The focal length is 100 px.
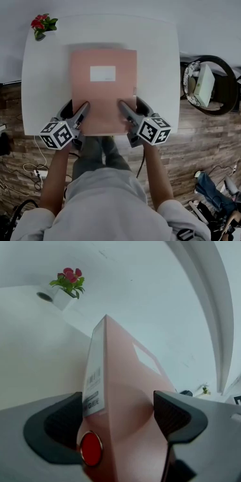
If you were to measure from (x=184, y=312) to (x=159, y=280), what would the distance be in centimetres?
28.3

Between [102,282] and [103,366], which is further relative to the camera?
[102,282]

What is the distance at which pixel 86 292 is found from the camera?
369 millimetres

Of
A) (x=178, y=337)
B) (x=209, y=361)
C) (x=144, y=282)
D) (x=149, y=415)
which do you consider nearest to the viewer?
(x=149, y=415)

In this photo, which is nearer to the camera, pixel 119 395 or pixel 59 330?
pixel 119 395

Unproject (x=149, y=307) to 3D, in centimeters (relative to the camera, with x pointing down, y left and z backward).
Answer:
(-29.8, -16.4, -47.0)

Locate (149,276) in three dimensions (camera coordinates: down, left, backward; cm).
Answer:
(-42.4, -14.7, -36.4)

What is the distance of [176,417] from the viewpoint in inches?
2.34

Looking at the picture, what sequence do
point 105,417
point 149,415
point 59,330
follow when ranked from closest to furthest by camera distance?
point 105,417 → point 149,415 → point 59,330

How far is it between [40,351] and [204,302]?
3.118 ft

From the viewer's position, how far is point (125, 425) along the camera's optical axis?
0.070 meters

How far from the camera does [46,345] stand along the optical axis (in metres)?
0.181

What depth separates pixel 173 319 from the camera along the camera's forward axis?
54.6 cm

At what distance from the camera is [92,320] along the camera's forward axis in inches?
18.13

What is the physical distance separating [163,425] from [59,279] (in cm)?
45.7

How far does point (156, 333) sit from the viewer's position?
587 mm

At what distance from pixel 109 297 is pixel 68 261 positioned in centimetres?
26.1

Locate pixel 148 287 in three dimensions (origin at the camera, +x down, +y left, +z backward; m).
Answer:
(-0.377, -0.147, -0.403)

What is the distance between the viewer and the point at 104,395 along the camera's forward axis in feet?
0.247

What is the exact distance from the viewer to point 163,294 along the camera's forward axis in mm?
435

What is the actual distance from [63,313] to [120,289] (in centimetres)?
29.0

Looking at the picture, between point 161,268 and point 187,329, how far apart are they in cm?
46.2
